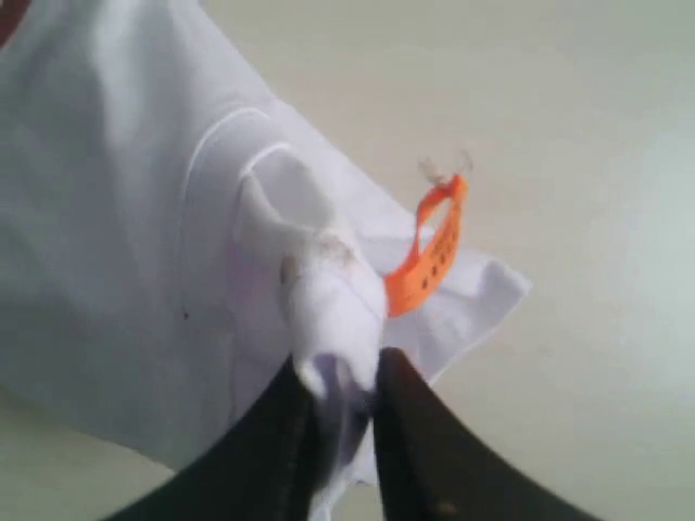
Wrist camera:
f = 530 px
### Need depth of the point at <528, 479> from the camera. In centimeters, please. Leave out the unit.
7.1

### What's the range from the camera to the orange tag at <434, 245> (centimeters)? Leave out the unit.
32.9

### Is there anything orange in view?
Yes, there's an orange strip with small holes in it.

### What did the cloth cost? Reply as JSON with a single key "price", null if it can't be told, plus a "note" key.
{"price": null, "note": "can't tell the cost from the photo"}

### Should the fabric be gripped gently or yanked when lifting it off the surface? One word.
Gently

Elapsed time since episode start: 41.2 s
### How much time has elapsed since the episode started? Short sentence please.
41.2 s have elapsed since the episode started.

